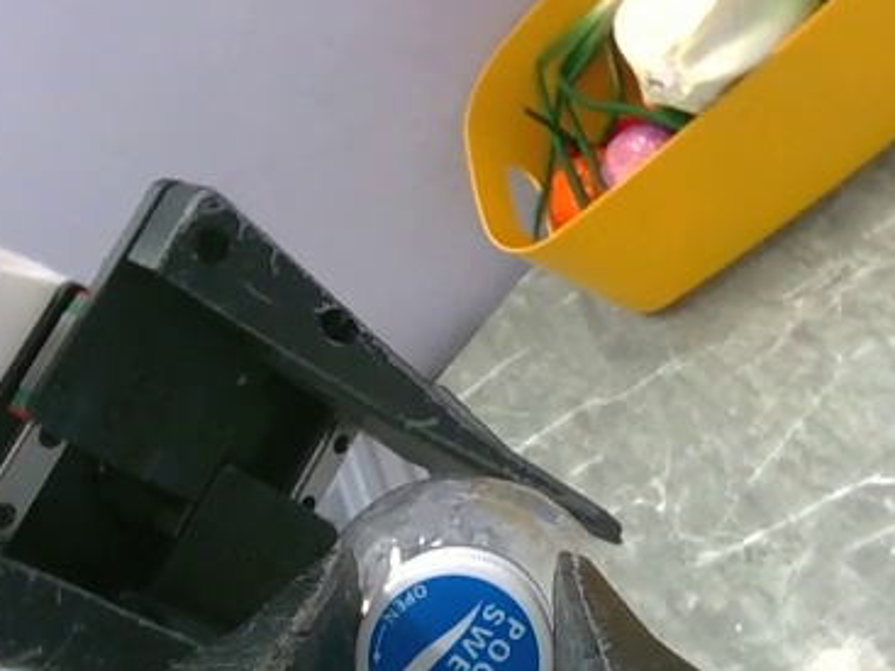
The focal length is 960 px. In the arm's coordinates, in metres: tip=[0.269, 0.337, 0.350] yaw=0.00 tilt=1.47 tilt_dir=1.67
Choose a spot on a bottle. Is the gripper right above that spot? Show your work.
Bottle: pixel (457, 555)
Going straight down, the gripper lands at: (454, 577)
Error right in the picture ≈ 0.008 m
Error up in the picture ≈ -0.002 m
Picture right, in the arm's axes = (cos(yaw), sin(yaw)) = (cos(0.00), sin(0.00)) = (1.000, 0.000)
Picture up, in the arm's axes = (-sin(yaw), cos(yaw)) = (0.000, 1.000)
Move = error right × picture right + error up × picture up = 0.008 × (1.000, 0.000) + (-0.002) × (0.000, 1.000) = (0.008, -0.002) m
New position = tip + move = (0.269, 0.337) + (0.008, -0.002) = (0.277, 0.335) m
Distance to move = √(0.008² + (-0.002)²) = 0.008 m
Lined up (within 0.02 m)? 0.008 < 0.02, so yes
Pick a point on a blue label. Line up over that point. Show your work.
Blue label: pixel (452, 647)
Going straight down, the gripper lands at: (454, 577)
Error right in the picture ≈ 0.004 m
Error up in the picture ≈ -0.014 m
Picture right, in the arm's axes = (cos(yaw), sin(yaw)) = (cos(0.00), sin(0.00)) = (1.000, 0.000)
Picture up, in the arm's axes = (-sin(yaw), cos(yaw)) = (0.000, 1.000)
Move = error right × picture right + error up × picture up = 0.004 × (1.000, 0.000) + (-0.014) × (0.000, 1.000) = (0.004, -0.014) m
New position = tip + move = (0.269, 0.337) + (0.004, -0.014) = (0.273, 0.323) m
Distance to move = √(0.004² + (-0.014)²) = 0.015 m
Lined up to begin with (within 0.02 m)? 0.015 < 0.02, so yes
